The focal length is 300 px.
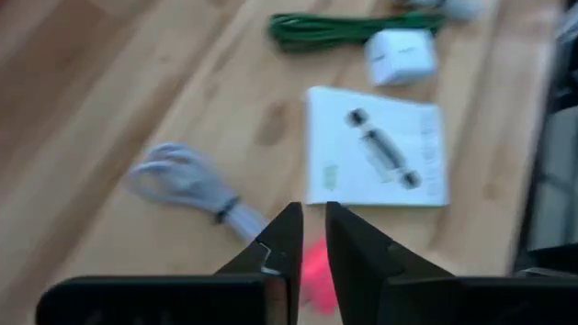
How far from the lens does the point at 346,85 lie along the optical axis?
9.61 inches

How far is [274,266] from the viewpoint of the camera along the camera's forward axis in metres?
0.062

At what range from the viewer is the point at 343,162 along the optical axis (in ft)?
0.701

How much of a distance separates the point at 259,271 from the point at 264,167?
14.8cm

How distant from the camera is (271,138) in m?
0.213

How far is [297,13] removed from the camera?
0.227 meters

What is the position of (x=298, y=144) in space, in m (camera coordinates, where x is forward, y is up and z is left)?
(0.219, 0.013, -0.007)

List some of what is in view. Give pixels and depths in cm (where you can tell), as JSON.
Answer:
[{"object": "coiled grey cable", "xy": [185, 177]}, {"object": "white card", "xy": [378, 150], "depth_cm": 22.6}]

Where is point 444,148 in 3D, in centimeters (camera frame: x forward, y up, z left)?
(26.9, 1.3, -14.2)

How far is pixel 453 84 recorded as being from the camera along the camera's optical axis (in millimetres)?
290

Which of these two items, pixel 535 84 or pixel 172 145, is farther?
pixel 535 84

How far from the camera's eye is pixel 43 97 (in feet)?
0.554

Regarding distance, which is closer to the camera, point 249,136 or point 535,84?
point 249,136

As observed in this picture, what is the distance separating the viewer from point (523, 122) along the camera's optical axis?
318 mm

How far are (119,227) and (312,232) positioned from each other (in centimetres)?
12.1

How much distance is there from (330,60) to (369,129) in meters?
0.067

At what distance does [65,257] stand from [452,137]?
306mm

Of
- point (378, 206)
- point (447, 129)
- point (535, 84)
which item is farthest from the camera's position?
point (535, 84)
